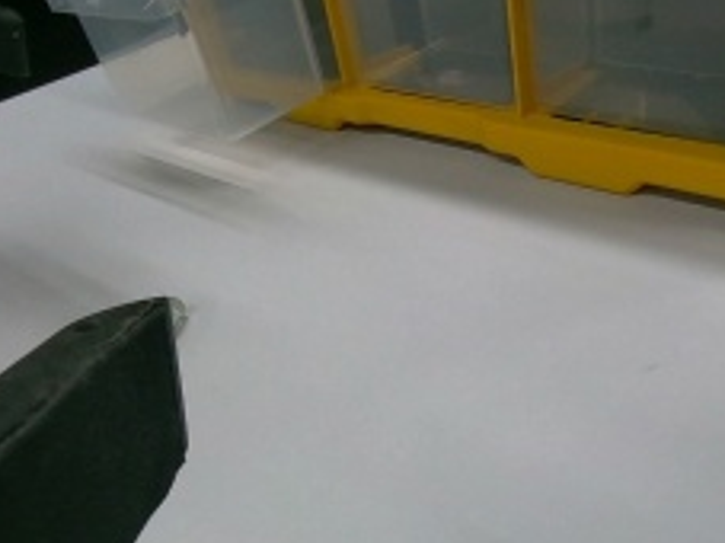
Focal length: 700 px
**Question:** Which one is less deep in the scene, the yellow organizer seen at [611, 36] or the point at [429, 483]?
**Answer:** the point at [429, 483]

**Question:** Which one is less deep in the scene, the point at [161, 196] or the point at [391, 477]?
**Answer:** the point at [391, 477]

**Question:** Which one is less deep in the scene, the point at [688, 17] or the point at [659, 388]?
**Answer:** the point at [659, 388]

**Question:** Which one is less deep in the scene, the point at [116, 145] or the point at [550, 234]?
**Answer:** the point at [550, 234]

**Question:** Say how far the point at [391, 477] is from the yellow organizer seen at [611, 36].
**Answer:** 19.6 centimetres

